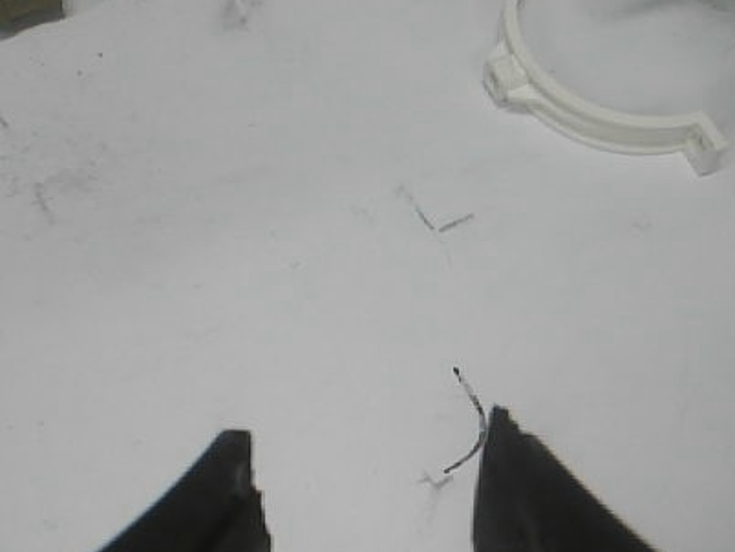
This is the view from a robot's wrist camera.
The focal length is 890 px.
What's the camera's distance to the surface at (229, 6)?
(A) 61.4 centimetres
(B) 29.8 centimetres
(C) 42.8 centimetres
(C)

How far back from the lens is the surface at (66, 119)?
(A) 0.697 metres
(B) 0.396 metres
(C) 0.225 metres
(B)

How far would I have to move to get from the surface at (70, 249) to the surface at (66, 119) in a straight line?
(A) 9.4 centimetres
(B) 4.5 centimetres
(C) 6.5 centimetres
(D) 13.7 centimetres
(C)

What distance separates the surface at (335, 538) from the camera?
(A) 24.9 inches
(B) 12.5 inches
(B)

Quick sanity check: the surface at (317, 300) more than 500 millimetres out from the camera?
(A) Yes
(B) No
(B)

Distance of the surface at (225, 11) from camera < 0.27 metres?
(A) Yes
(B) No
(B)

